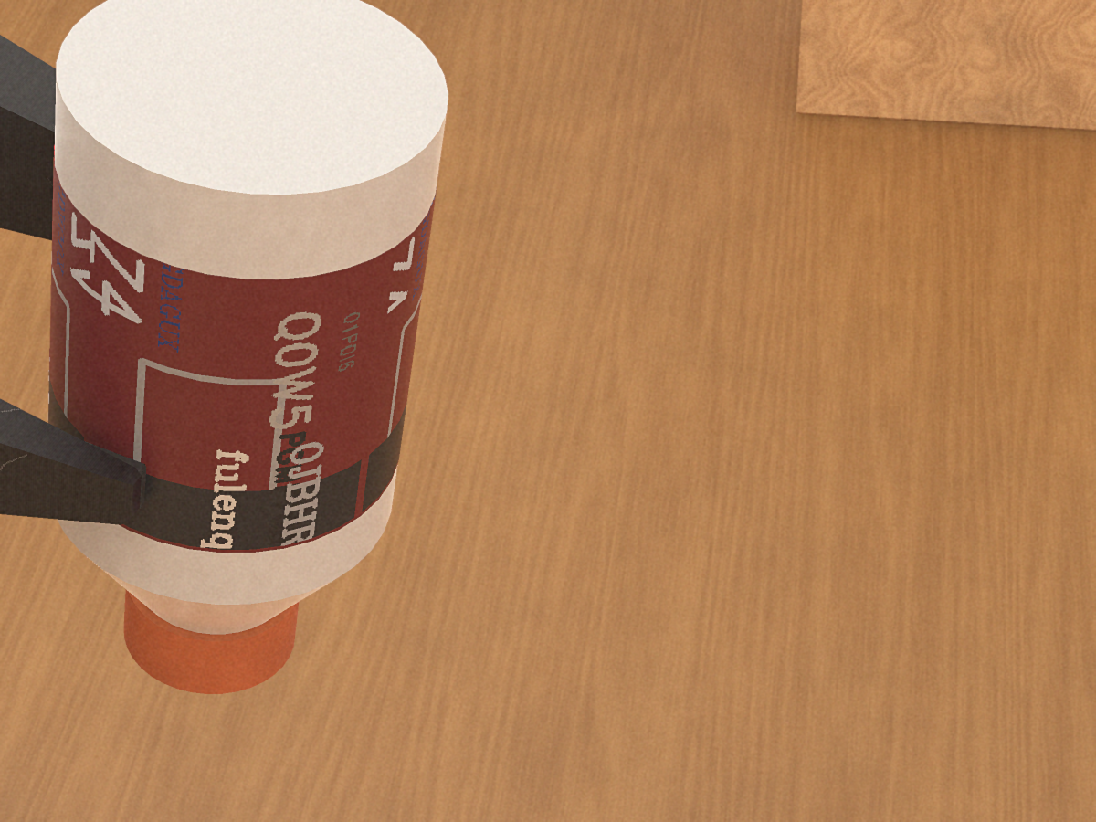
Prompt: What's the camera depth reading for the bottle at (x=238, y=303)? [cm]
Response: roughly 37.3 cm

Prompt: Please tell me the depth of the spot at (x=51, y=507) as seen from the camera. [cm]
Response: roughly 39.7 cm

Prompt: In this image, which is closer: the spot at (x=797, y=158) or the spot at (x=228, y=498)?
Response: the spot at (x=228, y=498)

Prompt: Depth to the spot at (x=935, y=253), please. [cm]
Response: roughly 180.1 cm

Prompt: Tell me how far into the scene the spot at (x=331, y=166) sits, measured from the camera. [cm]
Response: roughly 36.8 cm

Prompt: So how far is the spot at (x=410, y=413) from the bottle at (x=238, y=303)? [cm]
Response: roughly 129.7 cm

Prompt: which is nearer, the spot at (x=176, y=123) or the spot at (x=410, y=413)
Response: the spot at (x=176, y=123)

